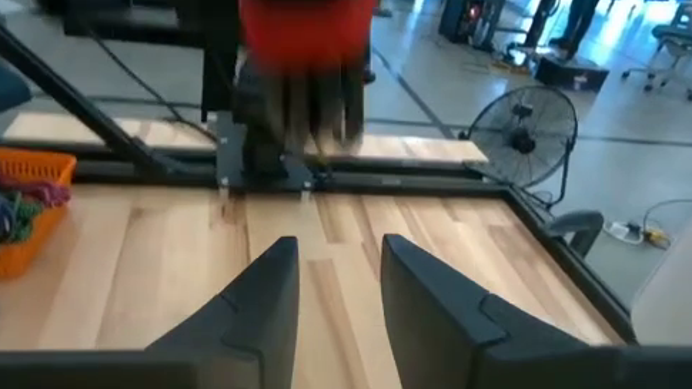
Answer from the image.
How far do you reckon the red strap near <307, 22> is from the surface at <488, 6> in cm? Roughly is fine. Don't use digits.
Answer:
Five hundred thirteen centimetres.
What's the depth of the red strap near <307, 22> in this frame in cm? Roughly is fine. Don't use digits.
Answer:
Ten centimetres.
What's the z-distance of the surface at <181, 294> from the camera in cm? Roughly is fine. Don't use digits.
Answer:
Forty-four centimetres.
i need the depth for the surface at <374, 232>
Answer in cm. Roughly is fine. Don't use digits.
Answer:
Fifty-nine centimetres.
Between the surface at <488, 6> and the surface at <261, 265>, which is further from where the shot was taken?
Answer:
The surface at <488, 6>.
